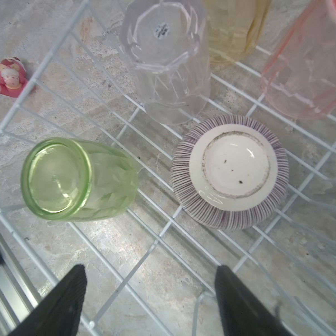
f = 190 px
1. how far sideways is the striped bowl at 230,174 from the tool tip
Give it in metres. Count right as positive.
+0.067
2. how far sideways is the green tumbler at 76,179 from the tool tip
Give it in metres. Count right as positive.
-0.054
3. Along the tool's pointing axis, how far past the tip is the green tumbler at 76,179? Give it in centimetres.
6.4
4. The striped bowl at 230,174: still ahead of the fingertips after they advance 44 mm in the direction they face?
yes
